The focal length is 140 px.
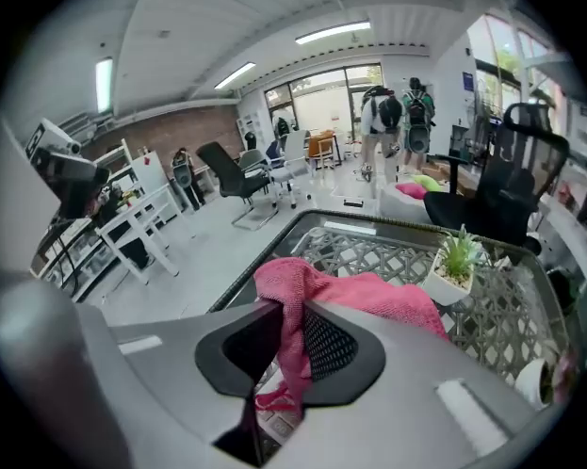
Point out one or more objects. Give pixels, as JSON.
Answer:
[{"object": "calculator", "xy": [279, 423]}, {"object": "cloth", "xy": [369, 294]}]

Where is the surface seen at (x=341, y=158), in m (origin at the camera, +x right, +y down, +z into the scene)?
(1.233, -1.945, 3.272)

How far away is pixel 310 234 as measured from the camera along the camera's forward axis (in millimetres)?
291

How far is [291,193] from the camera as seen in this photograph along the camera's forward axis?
1836mm

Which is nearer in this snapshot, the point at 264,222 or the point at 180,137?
the point at 264,222

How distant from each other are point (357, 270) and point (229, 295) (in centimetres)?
20.3

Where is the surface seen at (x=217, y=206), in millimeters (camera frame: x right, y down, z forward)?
(-1467, -531, 2506)

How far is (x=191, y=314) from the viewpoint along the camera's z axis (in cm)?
87.1

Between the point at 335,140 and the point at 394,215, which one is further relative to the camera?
the point at 335,140

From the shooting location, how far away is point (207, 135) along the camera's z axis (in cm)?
343.6

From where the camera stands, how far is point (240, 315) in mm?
76

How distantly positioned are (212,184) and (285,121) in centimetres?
249.3

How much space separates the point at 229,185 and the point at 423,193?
1.972 meters

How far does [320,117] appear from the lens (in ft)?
10.437

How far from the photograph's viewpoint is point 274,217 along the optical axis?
5.594 ft

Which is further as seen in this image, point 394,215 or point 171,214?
point 171,214

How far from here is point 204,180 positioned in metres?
3.405

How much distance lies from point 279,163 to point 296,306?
2336 mm
